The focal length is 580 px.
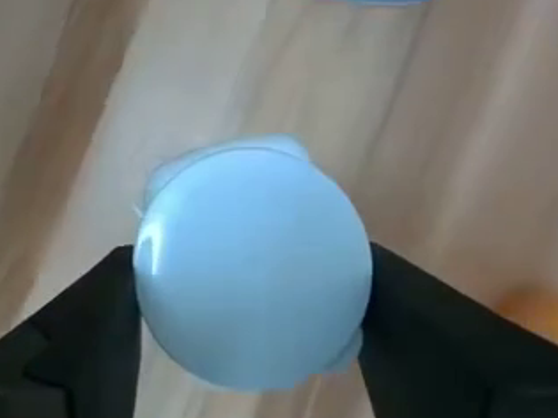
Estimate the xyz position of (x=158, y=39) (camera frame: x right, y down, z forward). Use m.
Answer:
(-0.047, -0.066, 0.216)

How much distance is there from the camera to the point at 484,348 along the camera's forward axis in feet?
0.235

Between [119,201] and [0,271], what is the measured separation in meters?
0.057

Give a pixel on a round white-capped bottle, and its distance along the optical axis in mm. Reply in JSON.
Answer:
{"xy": [254, 284], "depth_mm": 96}

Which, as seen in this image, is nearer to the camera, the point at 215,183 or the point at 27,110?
the point at 215,183

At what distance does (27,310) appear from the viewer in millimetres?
217

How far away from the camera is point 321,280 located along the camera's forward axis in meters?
0.096

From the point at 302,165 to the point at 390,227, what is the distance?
0.418 ft

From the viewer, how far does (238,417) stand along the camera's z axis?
0.719 ft

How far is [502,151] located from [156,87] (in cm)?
12.8

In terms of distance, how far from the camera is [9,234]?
216mm

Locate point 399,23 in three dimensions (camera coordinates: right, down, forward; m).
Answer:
(0.043, -0.069, 0.217)

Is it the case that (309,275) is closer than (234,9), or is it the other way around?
(309,275)

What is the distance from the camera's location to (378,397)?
0.308 feet

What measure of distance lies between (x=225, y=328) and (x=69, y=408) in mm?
36

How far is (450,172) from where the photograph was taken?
219mm

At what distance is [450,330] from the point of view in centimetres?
7.6
